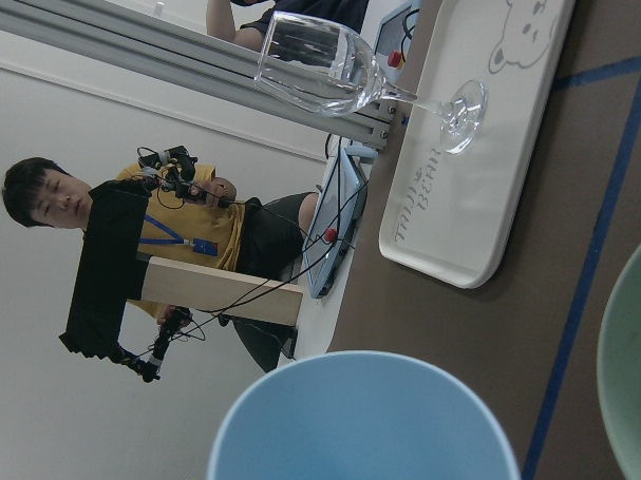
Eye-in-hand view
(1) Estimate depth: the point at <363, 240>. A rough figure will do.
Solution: about 26in
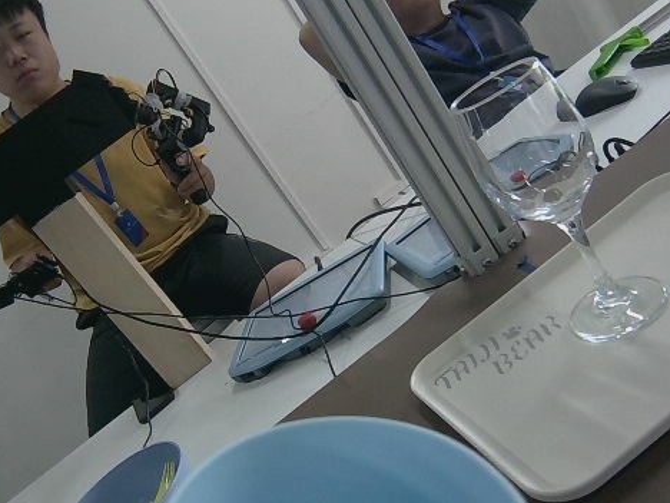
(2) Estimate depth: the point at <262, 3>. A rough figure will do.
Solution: about 96in
